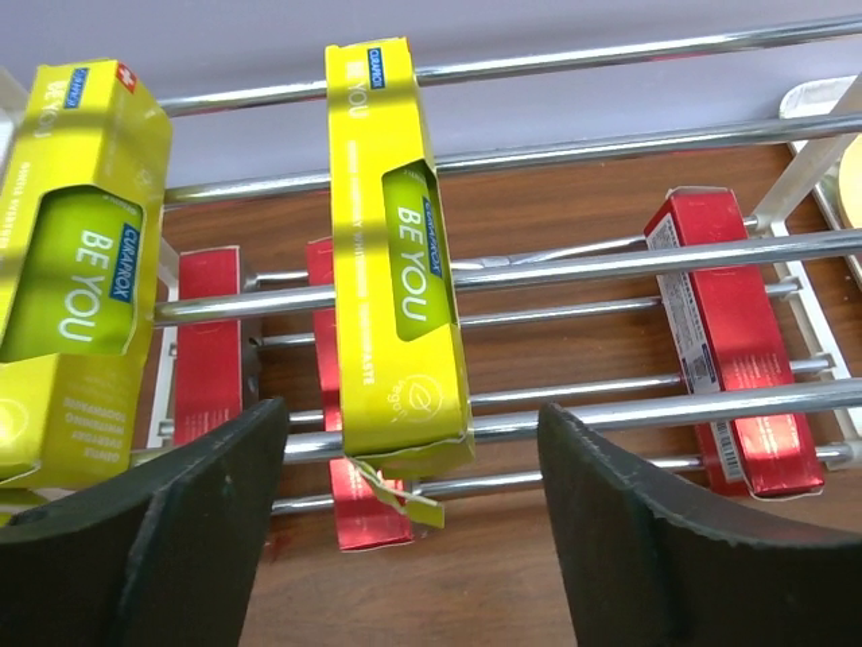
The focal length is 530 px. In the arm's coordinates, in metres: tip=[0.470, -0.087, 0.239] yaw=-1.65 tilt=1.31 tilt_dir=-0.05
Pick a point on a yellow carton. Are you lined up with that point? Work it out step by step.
Yellow carton: at (406, 405)
Going straight down, the gripper lands at: (410, 414)
Gap right in the picture ~ -0.001 m
Gap up in the picture ~ 0.001 m
Picture right, in the arm's axes = (cos(yaw), sin(yaw)) = (cos(-1.65), sin(-1.65)) = (-0.079, -0.997)
Picture up, in the arm's axes = (-sin(yaw), cos(yaw)) = (0.997, -0.079)
Move = gap right * picture right + gap up * picture up = -0.001 * (-0.079, -0.997) + 0.001 * (0.997, -0.079) = (0.001, 0.001) m
Goal = tip + move = (0.470, -0.087) + (0.001, 0.001) = (0.471, -0.086) m
Distance to move = sqrt(0.001**2 + 0.001**2) = 0.001 m
Lined up (within 0.02 m)? 0.001 < 0.02, so yes
